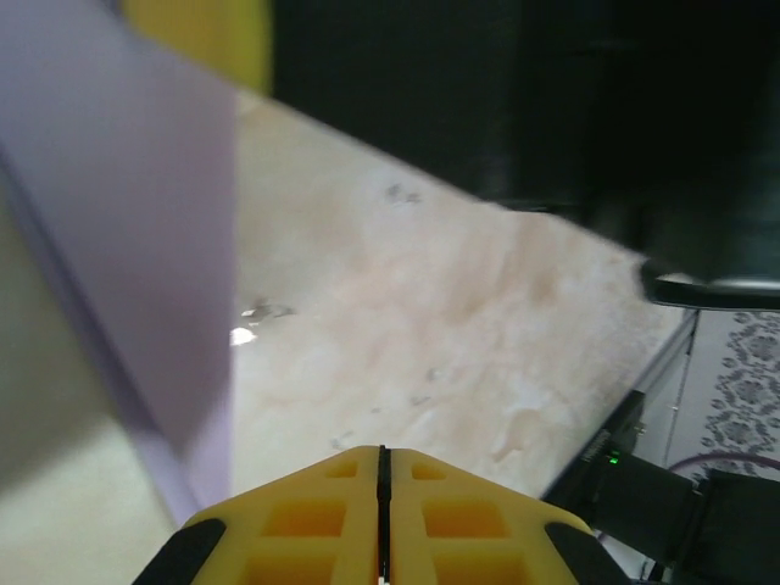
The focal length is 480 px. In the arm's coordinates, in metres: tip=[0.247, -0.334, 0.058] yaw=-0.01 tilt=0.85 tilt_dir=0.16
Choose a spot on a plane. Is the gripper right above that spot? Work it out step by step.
Plane: at (134, 218)
Going straight down, the gripper lands at: (255, 392)
Offset right in the picture ≈ -0.022 m
Offset up in the picture ≈ 0.048 m
Picture right, in the arm's axes = (cos(yaw), sin(yaw)) = (cos(-0.01), sin(-0.01)) = (1.000, -0.010)
Picture up, in the arm's axes = (-sin(yaw), cos(yaw)) = (0.010, 1.000)
Move = offset right × picture right + offset up × picture up = -0.022 × (1.000, -0.010) + 0.048 × (0.010, 1.000) = (-0.022, 0.048) m
Target = tip + move = (0.247, -0.334) + (-0.022, 0.048) = (0.225, -0.286) m
Length of the move = √((-0.022)² + 0.048²) = 0.053 m
Lined up (within 0.02 m)? 0.053 ≥ 0.02, so no
